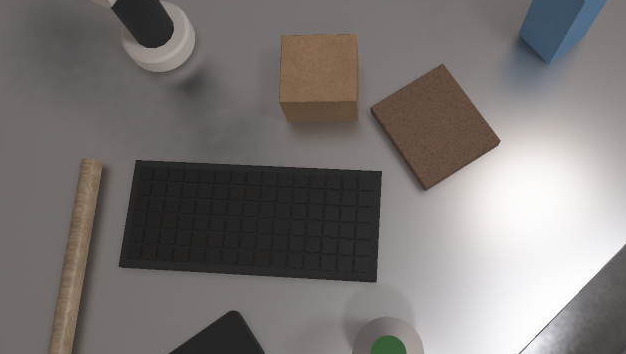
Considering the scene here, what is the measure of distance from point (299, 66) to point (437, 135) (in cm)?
18.2

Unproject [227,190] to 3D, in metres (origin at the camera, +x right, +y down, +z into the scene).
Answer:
(-0.101, 0.016, 0.769)

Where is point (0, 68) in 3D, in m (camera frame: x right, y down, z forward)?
(-0.412, -0.144, 0.864)

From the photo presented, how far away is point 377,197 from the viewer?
0.750 meters

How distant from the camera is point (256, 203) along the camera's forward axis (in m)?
0.761

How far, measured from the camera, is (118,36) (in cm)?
85.8

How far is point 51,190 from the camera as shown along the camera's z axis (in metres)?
0.810

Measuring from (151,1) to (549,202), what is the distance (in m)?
0.516

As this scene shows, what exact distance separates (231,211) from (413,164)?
0.221 metres

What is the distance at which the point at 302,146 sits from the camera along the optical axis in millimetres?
791

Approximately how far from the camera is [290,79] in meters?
0.742

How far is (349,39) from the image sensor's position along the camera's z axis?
0.747 metres

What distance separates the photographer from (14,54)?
0.867 m

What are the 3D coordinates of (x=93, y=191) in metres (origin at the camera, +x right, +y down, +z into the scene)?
(-0.263, 0.017, 0.784)

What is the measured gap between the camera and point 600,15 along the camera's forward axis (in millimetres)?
795

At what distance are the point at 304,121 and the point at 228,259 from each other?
0.192m
